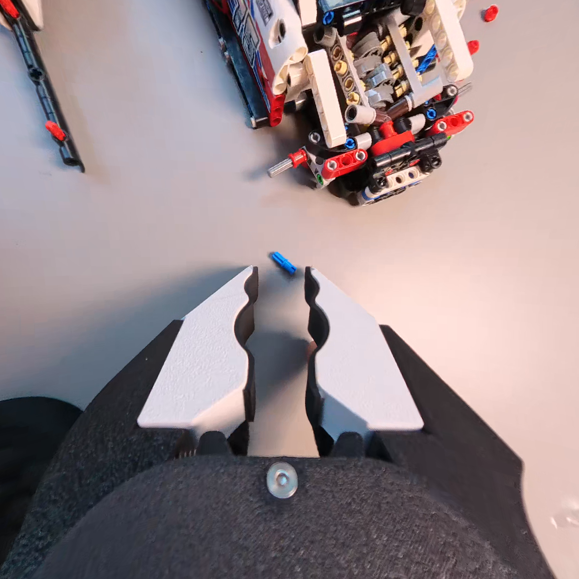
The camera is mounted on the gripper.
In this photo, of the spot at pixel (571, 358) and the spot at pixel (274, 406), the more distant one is the spot at pixel (571, 358).
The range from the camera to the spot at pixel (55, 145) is 14.5 cm.
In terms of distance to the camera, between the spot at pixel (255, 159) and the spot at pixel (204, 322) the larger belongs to the spot at pixel (255, 159).
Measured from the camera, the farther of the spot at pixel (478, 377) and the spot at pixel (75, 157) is the spot at pixel (478, 377).
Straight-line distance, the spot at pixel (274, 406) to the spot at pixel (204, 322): 8.5 cm.
